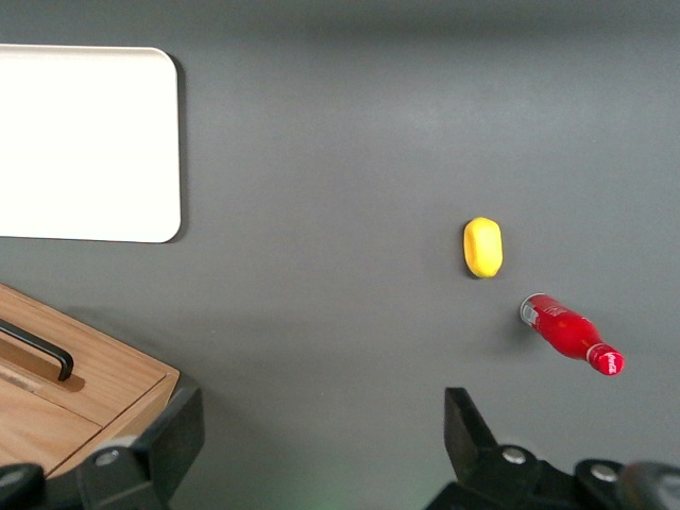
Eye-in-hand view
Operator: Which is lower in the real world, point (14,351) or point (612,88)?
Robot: point (612,88)
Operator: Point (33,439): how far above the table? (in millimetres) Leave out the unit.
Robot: 211
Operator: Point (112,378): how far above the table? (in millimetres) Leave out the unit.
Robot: 88
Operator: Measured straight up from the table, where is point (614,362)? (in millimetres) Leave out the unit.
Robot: 191
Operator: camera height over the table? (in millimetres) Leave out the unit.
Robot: 576
